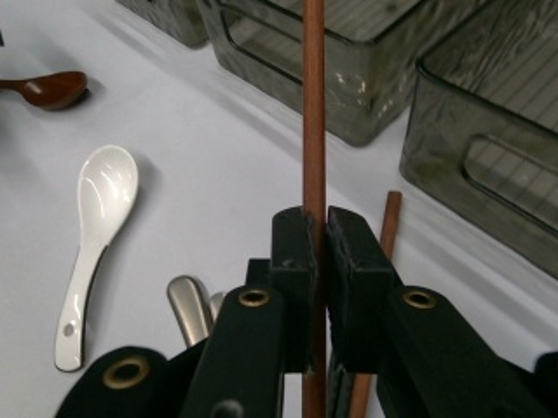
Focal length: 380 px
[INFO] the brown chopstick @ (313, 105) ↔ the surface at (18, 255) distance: 0.228 m
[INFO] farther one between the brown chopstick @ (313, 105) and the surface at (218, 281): the surface at (218, 281)
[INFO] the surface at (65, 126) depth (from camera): 0.298 m
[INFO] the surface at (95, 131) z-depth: 0.289 m
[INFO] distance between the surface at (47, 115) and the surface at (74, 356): 0.210 m
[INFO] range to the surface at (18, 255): 0.241 m
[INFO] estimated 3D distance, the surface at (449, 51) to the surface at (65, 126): 0.277 m
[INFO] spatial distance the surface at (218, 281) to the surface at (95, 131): 0.168 m
